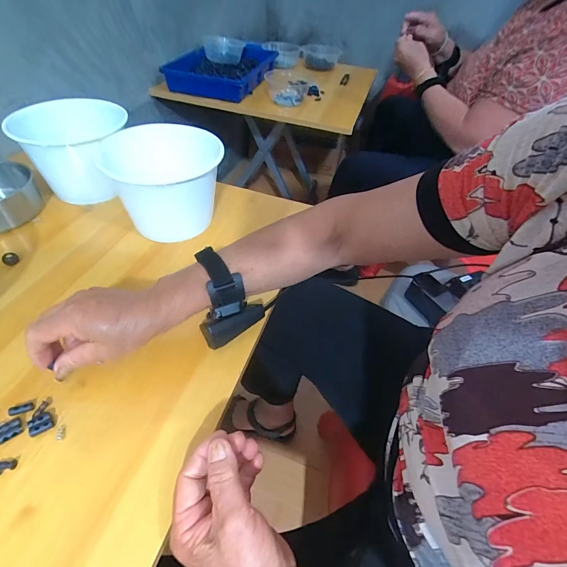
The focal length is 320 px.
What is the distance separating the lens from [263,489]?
695 mm

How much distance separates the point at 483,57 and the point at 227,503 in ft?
2.873

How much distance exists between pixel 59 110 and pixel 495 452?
0.634 m

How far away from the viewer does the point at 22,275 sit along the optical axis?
396 mm

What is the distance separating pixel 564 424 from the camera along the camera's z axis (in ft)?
0.568

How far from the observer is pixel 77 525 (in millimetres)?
251

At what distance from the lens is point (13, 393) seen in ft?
0.997

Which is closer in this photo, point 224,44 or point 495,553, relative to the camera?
point 495,553

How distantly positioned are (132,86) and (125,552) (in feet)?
2.976

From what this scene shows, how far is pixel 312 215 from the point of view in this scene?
0.321 metres

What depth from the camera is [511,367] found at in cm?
20.0

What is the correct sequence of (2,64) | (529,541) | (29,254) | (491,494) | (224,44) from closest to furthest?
1. (529,541)
2. (491,494)
3. (29,254)
4. (2,64)
5. (224,44)

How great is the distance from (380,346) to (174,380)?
28.8cm

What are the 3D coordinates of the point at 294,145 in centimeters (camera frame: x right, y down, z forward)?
(3.7, -49.2, 113.0)

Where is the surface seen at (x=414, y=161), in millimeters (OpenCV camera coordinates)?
(293, -277, 732)

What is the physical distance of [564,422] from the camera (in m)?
0.173

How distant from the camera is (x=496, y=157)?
215mm

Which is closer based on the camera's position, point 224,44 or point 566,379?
point 566,379

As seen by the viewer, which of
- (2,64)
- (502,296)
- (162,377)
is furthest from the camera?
(2,64)

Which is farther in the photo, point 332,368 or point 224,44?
point 224,44

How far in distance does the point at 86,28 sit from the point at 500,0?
3.950 feet

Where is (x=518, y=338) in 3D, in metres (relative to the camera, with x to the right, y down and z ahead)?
(0.137, 0.032, 0.197)

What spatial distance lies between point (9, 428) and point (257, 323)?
0.244m
